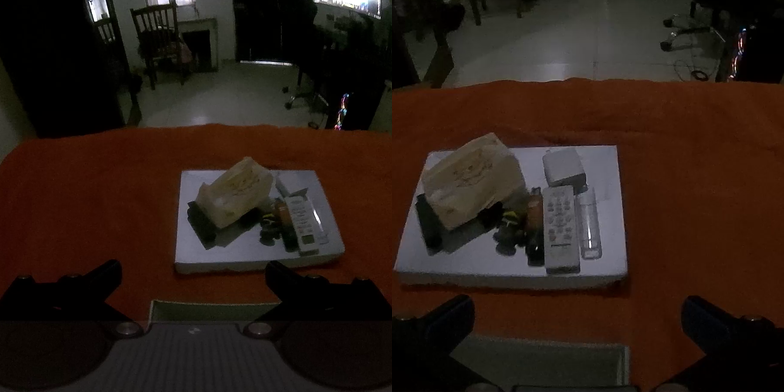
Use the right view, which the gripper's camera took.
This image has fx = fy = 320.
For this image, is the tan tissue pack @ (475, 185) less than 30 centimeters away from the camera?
nope
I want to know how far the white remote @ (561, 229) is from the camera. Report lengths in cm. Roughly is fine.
The depth is 45 centimeters.
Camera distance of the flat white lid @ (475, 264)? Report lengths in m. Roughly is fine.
It's about 0.44 meters away.
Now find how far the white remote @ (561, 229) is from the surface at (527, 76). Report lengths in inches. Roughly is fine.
54 inches
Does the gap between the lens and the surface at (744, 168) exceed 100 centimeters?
nope
